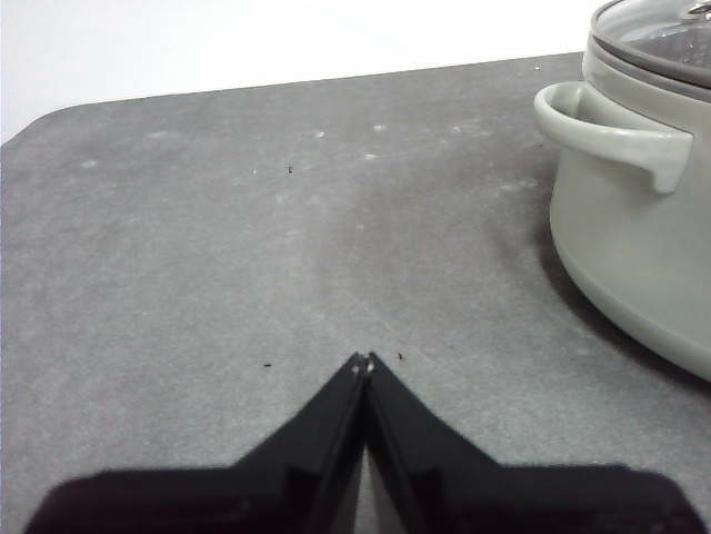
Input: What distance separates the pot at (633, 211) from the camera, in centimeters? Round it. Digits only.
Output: 22
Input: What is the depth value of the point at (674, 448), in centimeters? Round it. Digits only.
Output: 22
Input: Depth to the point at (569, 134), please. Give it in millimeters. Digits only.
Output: 200
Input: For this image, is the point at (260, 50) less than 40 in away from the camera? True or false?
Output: True
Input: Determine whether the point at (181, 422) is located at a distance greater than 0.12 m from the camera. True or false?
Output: True
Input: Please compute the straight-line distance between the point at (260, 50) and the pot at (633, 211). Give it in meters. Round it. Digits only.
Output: 0.59
